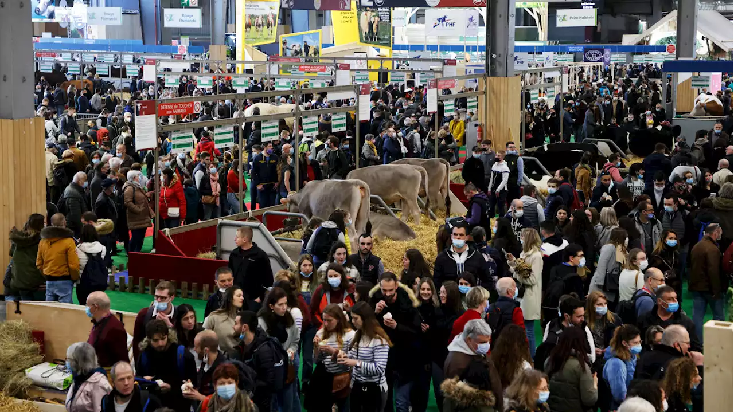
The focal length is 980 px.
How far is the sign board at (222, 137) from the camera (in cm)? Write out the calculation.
Edges: (223, 125), (223, 148)
Actual size ~ 34.8 cm
Size in the image = 148 - 125 = 23 px
Distance from the camera = focal length * actual size / size in the image = 980 * 34.8 / 23 = 1482.8 cm
